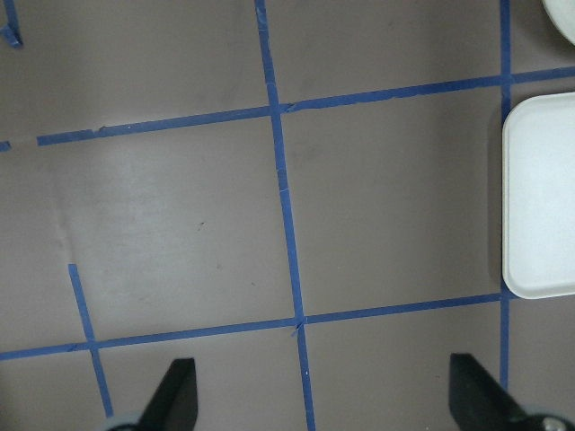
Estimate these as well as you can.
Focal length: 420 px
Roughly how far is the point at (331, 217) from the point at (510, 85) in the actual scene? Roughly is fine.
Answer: 23 cm
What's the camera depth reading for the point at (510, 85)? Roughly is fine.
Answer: 43 cm
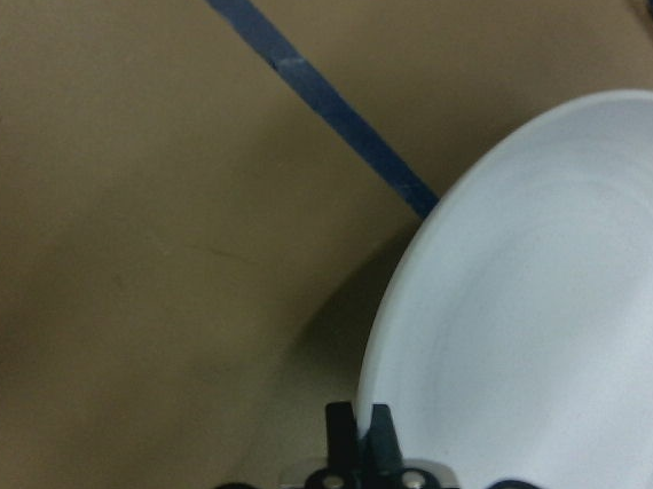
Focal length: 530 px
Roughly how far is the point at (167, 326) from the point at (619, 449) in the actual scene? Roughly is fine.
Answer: 20 cm
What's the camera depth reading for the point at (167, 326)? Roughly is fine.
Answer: 18 cm
